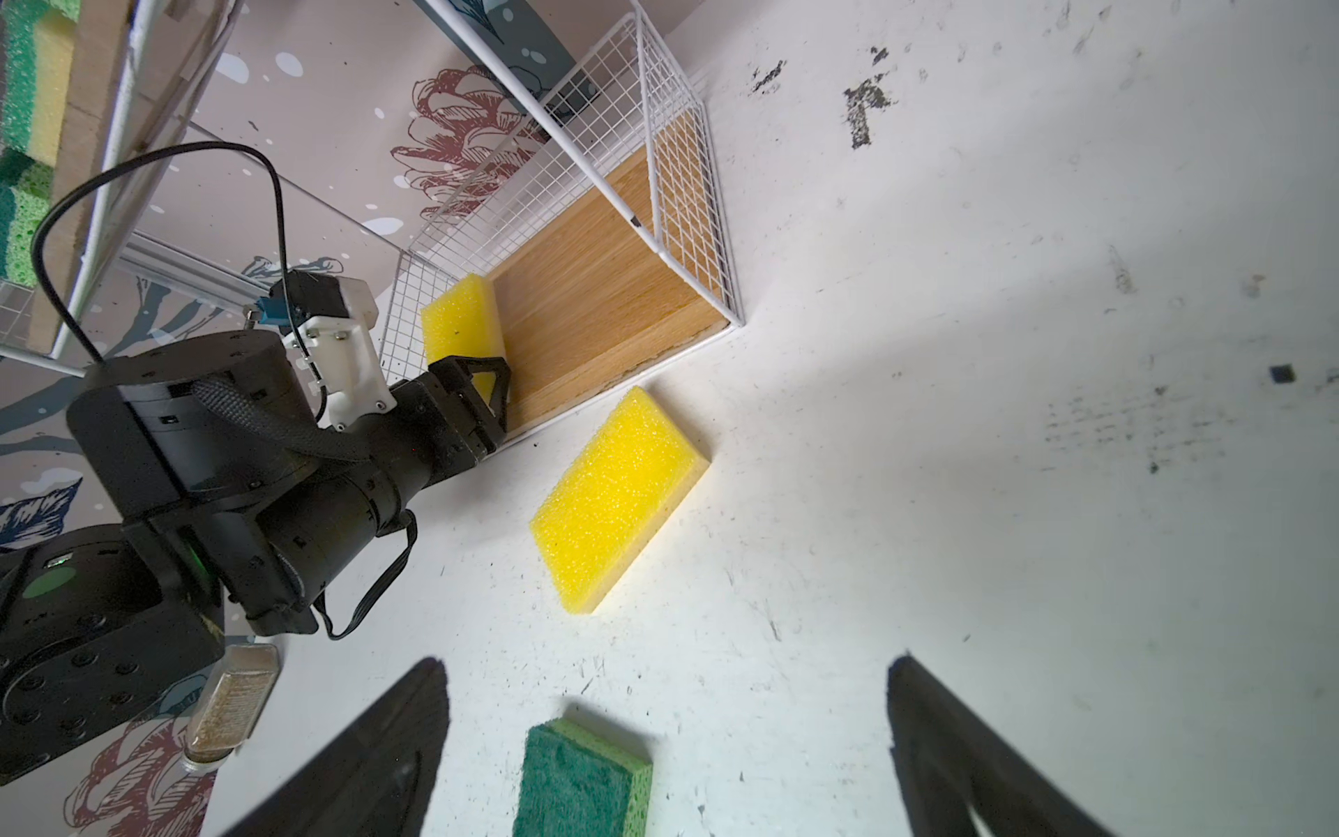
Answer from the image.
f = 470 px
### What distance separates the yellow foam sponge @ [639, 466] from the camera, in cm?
~26.8 cm.

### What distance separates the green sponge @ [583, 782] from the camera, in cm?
~22.8 cm.

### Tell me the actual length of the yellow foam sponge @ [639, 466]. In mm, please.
~115 mm.

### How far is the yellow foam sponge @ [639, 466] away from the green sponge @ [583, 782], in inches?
~5.8 in.

